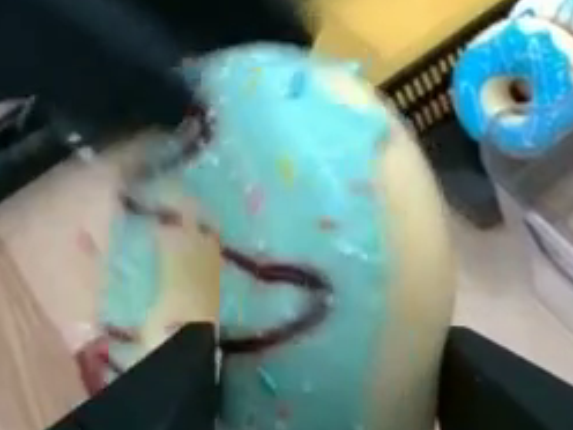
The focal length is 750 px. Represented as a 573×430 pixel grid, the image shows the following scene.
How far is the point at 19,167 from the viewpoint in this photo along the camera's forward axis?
1.949 ft

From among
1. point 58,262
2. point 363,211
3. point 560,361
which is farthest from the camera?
point 58,262

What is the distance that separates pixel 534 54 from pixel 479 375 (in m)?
0.381

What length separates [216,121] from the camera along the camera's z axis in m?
0.110

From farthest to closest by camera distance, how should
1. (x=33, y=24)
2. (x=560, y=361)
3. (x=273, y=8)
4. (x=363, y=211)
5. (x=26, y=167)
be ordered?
(x=26, y=167) > (x=560, y=361) > (x=273, y=8) > (x=33, y=24) > (x=363, y=211)

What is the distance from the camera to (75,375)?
0.485 meters

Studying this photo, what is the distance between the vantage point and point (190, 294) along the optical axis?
0.385 feet

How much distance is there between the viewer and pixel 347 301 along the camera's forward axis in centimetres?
9.4

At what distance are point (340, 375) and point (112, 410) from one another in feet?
0.103

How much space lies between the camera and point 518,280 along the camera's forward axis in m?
0.434

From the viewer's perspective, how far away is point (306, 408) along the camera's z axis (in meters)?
0.097

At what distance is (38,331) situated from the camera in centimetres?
51.4

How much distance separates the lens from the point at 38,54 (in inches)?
4.70

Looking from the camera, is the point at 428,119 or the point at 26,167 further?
the point at 26,167

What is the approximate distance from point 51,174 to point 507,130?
0.357m

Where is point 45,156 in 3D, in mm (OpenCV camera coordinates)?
(-194, -47, 599)

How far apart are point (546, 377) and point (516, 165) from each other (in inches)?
14.30

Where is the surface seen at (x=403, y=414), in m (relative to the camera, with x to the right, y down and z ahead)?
(0.015, 0.026, 0.098)

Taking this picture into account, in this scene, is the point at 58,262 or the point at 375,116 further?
the point at 58,262

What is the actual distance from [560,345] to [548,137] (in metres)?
0.117

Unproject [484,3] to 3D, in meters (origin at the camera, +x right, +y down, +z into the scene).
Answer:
(0.125, -0.134, 0.484)

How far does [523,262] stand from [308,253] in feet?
1.212

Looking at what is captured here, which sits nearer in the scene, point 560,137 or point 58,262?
point 560,137
